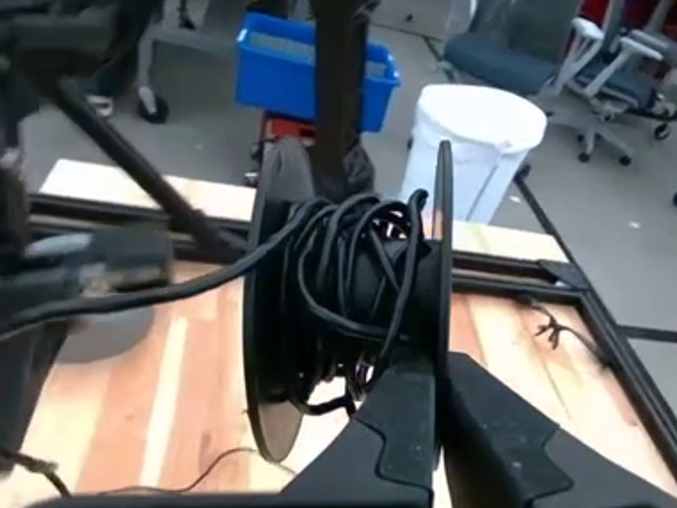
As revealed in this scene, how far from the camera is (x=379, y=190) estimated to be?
7.894ft

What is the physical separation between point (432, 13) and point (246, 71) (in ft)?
11.722

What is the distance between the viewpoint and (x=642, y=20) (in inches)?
145.41

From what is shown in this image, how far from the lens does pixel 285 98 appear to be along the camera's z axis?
2.050 metres

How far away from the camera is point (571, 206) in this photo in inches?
114.21

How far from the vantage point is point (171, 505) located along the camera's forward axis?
1.38 inches

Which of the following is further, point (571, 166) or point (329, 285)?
point (571, 166)

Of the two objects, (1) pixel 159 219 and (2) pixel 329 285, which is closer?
(2) pixel 329 285

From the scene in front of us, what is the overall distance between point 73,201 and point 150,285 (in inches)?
19.00

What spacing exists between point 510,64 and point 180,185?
88.59 inches

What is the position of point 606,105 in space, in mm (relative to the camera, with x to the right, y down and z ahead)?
(1670, -923, 3473)

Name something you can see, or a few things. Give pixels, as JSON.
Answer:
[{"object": "cord-wound black reel", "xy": [347, 299]}]

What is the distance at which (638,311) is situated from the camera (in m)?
2.254

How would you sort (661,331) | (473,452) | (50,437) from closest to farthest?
(473,452) → (50,437) → (661,331)

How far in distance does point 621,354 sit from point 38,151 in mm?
2085

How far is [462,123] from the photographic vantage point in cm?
176.7

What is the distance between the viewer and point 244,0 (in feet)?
9.828

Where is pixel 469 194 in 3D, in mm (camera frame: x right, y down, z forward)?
(449, -201, 1933)
